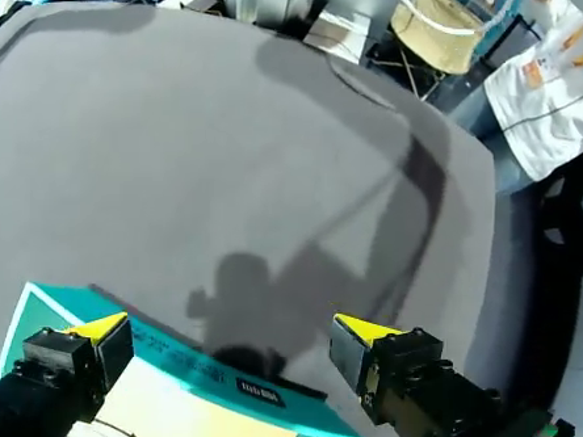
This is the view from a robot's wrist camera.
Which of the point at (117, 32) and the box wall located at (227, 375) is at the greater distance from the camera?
the point at (117, 32)
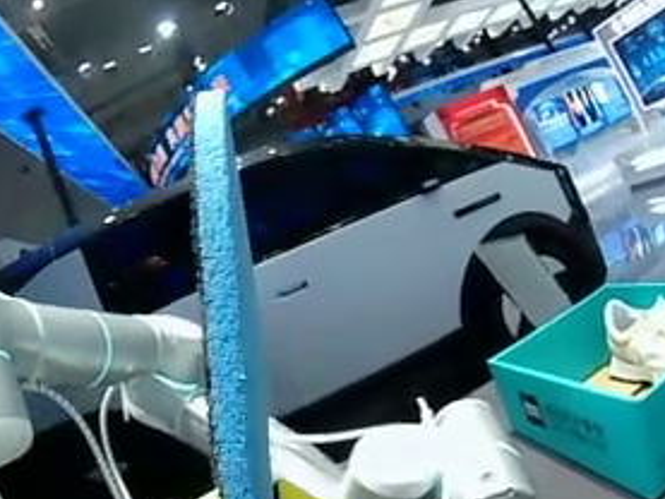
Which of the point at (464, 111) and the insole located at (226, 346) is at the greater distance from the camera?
the point at (464, 111)
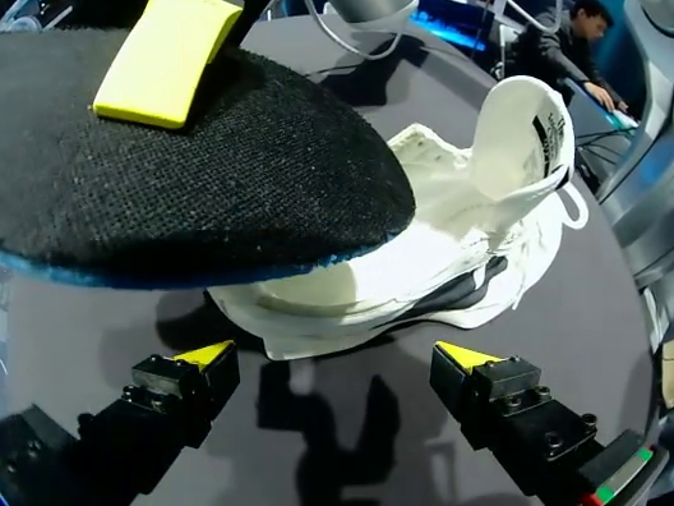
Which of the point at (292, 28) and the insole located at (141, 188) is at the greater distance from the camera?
the point at (292, 28)
